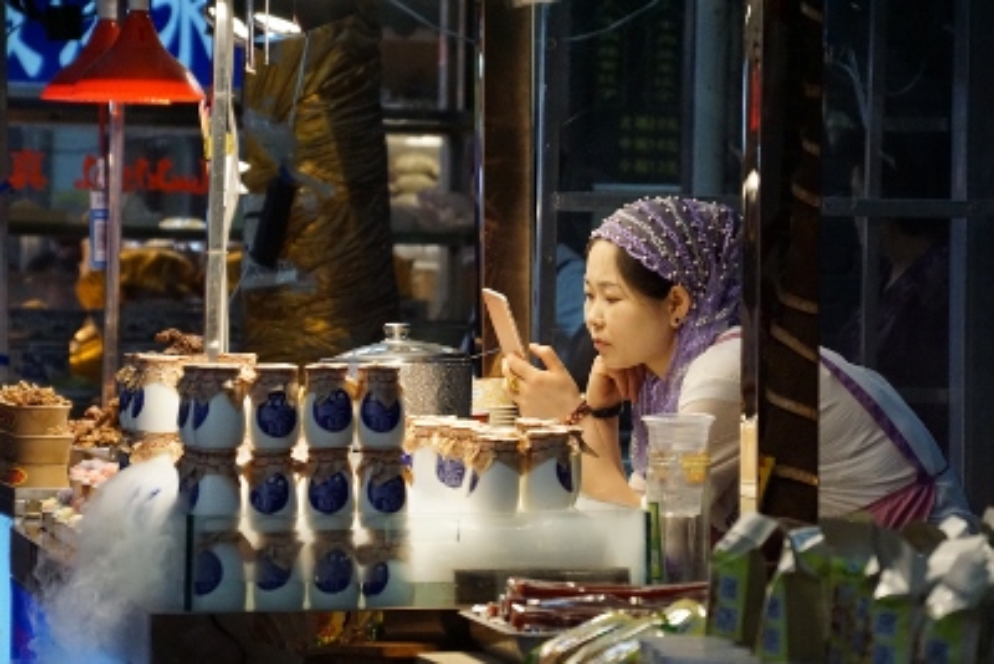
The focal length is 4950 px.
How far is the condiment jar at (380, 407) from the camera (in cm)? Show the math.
Edge pixels: (380, 364), (380, 450)
True span ≈ 11.1 cm
Apparent span = 450 − 364 = 86 px
Depth = focal length × true span ÷ apparent span = 4950 × 11.1 ÷ 86 = 638.9 cm
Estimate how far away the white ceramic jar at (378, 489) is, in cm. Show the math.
Edge pixels: (381, 450), (382, 529)
True span ≈ 10.1 cm
Apparent span = √((382 − 381)² + (529 − 450)²) = 79 px
Depth = focal length × true span ÷ apparent span = 4950 × 10.1 ÷ 79 = 632.8 cm
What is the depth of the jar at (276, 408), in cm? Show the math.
Edge pixels: (272, 363), (272, 453)
True span ≈ 11.6 cm
Apparent span = 453 − 363 = 90 px
Depth = focal length × true span ÷ apparent span = 4950 × 11.6 ÷ 90 = 638.0 cm
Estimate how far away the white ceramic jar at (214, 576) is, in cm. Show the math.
Edge pixels: (215, 533), (215, 611)
True span ≈ 10.0 cm
Apparent span = 611 − 533 = 78 px
Depth = focal length × true span ÷ apparent span = 4950 × 10.0 ÷ 78 = 634.6 cm
